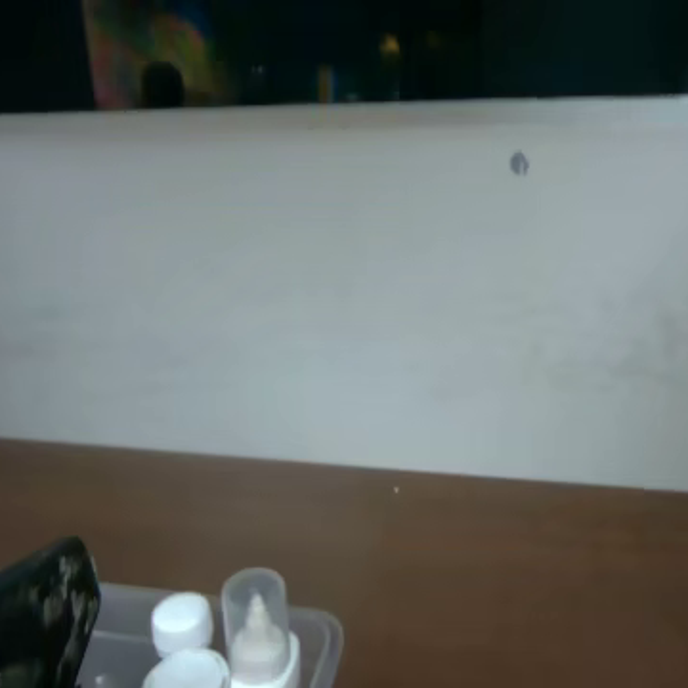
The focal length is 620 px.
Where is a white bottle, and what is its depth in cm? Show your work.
Position in the image: (266, 650)
Edges: (227, 633), (287, 626)
Size in the image = √((287 - 227)² + (633 - 626)²) = 60 px
True size ≈ 2.9 cm
Depth = focal length × true size / size in the image = 620 × 2.9 / 60 = 30.0 cm
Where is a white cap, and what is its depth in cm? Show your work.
Position in the image: (180, 612)
Edges: (152, 628), (210, 617)
Size in the image = √((210 - 152)² + (628 - 617)²) = 59 px
True size ≈ 2.9 cm
Depth = focal length × true size / size in the image = 620 × 2.9 / 59 = 30.5 cm
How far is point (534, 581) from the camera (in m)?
0.518
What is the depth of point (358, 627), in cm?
47.0
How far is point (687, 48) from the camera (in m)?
0.554
